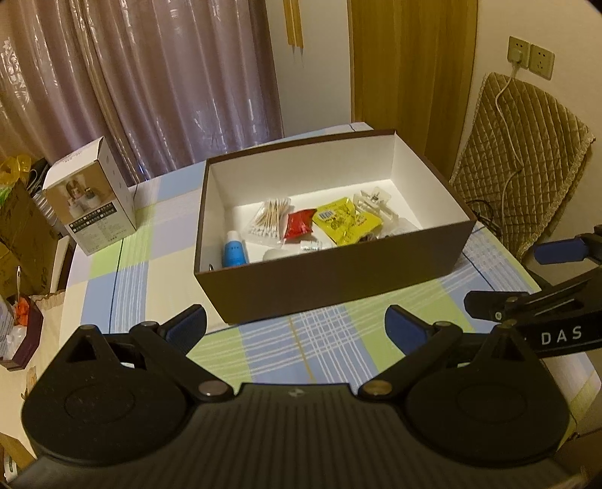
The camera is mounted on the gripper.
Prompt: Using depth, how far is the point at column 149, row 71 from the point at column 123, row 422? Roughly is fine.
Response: 1.49 m.

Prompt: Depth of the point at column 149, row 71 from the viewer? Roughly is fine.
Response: 1.06 m.

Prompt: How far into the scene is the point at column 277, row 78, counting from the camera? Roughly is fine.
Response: 1.26 m.

